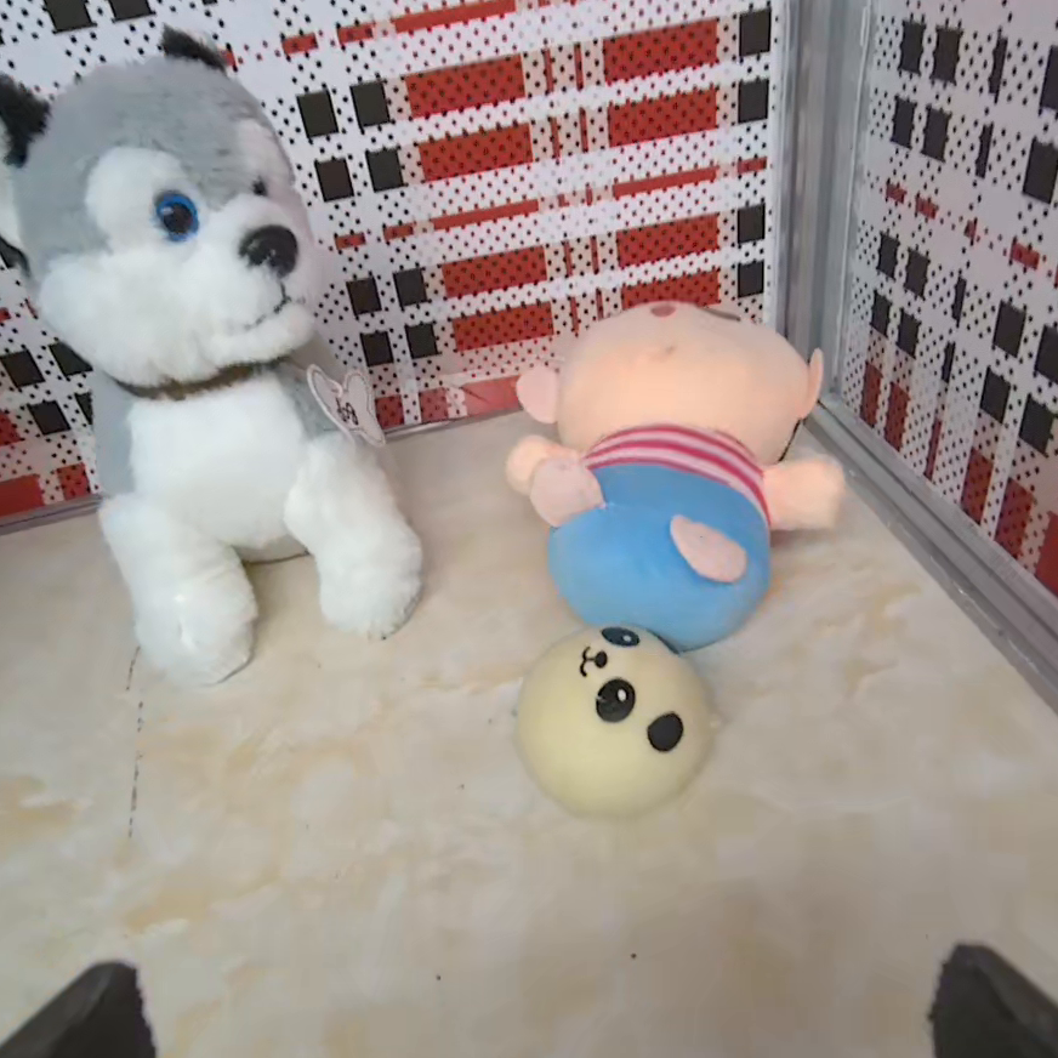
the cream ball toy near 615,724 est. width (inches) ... 2.5
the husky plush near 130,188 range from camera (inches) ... 11.1
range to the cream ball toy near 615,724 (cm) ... 27.5
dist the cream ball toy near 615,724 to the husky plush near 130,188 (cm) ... 24.0
